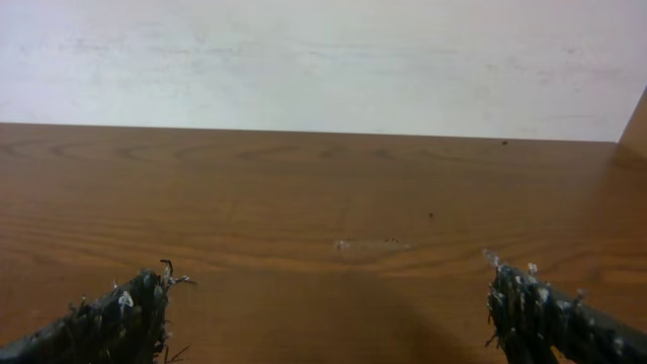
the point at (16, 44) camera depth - 549 mm.
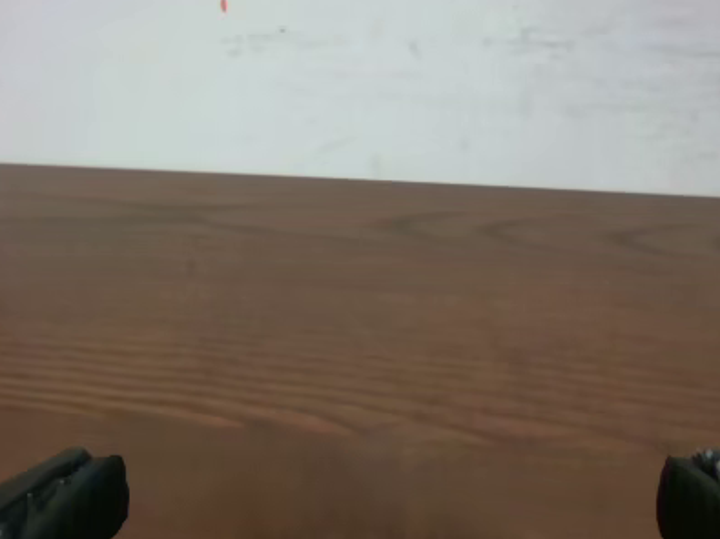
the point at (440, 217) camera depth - 544 mm.
